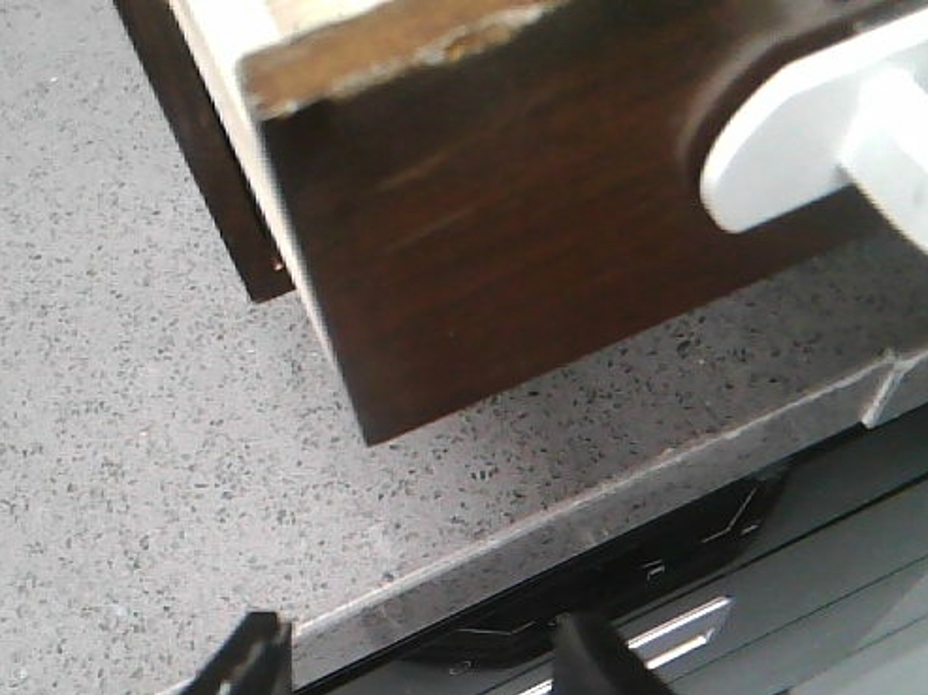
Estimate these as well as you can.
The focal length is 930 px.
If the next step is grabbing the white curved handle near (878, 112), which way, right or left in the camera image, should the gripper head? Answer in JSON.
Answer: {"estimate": "right"}
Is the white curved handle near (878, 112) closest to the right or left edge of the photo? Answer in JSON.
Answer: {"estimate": "right"}
